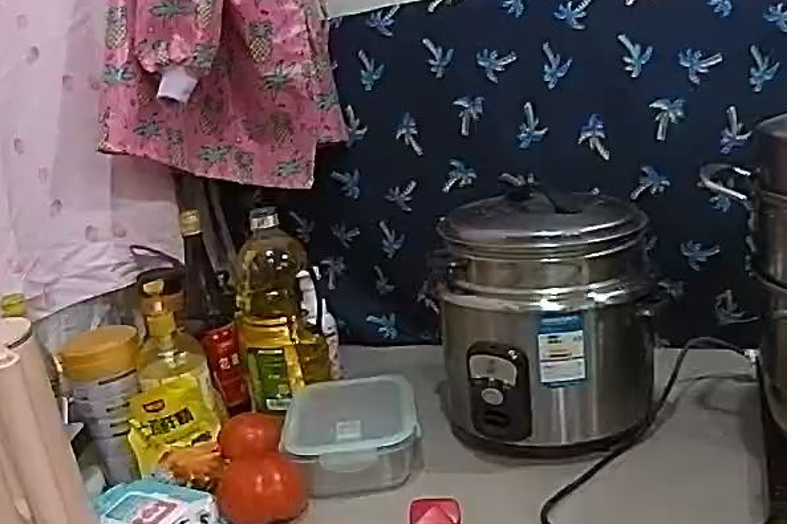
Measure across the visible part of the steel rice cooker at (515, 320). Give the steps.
True size ≈ 22.4 cm
Endpoints: (442, 320), (650, 320)
Apparent size = 650 − 442 = 208 px
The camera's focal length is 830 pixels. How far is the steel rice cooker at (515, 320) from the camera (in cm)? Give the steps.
Distance = focal length × true size / apparent size = 830 × 22.4 / 208 = 89.4 cm
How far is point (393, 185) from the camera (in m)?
1.16
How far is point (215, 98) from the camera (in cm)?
107.6
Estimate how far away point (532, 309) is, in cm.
82.5
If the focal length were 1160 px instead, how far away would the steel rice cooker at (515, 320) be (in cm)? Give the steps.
Distance = focal length × true size / apparent size = 1160 × 22.4 / 208 = 124.9 cm
